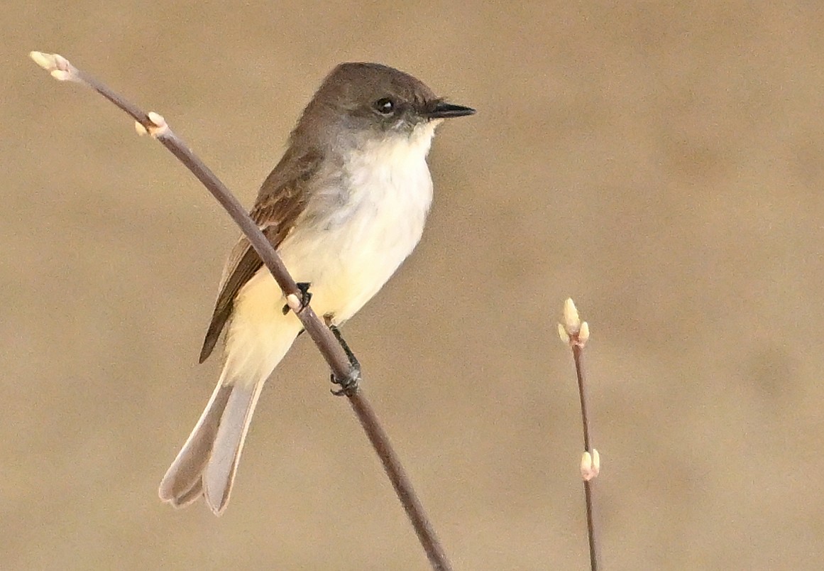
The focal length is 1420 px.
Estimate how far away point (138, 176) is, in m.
0.61
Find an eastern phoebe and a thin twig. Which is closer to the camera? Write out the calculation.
Eastern phoebe: pixel (317, 241), depth: about 43.2 cm
Thin twig: pixel (285, 287), depth: about 34.6 cm
Depths: 34.6 < 43.2
Closer: thin twig
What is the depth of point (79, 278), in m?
0.61
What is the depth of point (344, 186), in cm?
43.7
